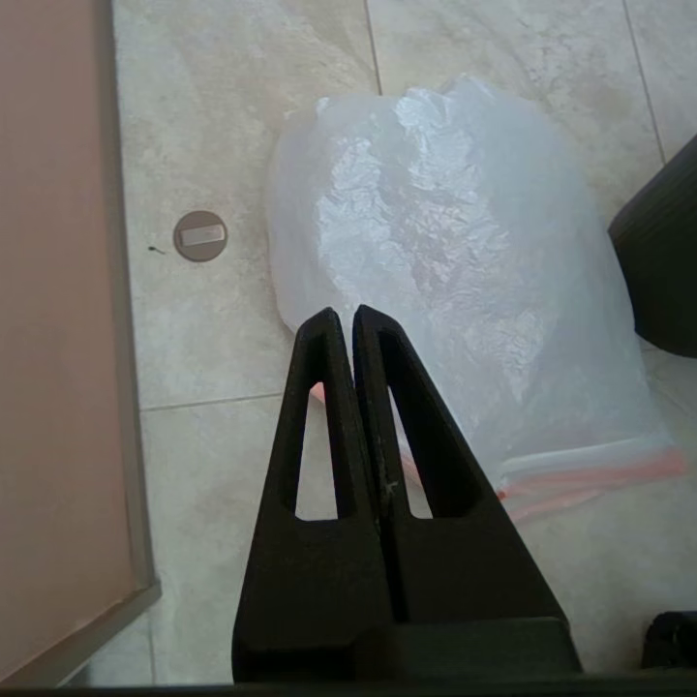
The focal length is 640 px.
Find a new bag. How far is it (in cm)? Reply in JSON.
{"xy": [460, 272], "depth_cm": 54.0}
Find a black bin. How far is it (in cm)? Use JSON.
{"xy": [672, 290], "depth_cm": 57.5}
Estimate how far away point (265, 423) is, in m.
0.658
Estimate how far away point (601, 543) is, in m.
0.632
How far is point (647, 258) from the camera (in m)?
0.603
